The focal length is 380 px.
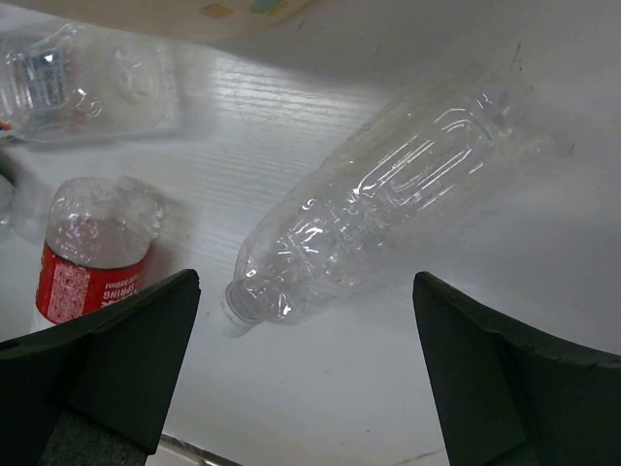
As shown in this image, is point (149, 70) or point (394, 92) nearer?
point (394, 92)

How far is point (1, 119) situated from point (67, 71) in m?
0.06

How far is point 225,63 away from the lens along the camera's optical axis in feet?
0.77

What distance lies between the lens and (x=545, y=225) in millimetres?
208

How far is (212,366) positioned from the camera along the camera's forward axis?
30.5 cm

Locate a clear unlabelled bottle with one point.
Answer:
(378, 215)

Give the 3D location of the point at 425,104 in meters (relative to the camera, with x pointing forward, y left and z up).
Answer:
(0.209, -0.059, 0.069)

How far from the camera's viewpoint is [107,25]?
0.566ft

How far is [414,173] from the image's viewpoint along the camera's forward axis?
221 millimetres

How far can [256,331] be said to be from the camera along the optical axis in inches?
11.14

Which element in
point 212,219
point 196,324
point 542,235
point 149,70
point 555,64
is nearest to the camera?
point 555,64

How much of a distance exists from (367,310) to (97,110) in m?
0.20

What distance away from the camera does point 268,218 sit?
0.840 ft

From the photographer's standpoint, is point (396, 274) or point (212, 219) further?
point (212, 219)

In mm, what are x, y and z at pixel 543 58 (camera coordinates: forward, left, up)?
(188, -112, 86)

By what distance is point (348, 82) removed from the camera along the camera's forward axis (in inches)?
8.59

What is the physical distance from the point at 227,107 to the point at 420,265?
0.16 meters

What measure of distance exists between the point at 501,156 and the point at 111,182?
253 millimetres
